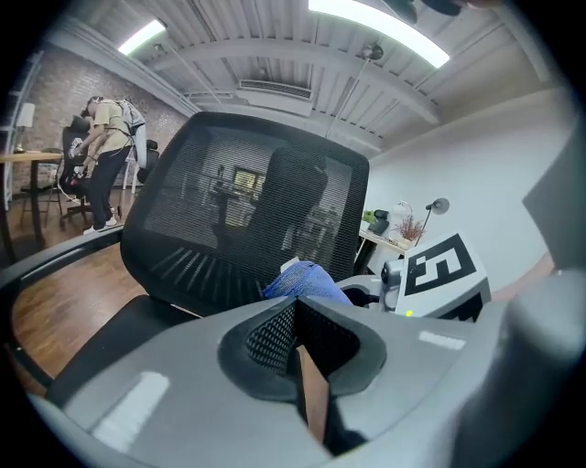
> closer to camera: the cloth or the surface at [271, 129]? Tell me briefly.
The cloth is the nearer one.
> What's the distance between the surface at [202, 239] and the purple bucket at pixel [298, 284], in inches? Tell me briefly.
I don't see a purple bucket.
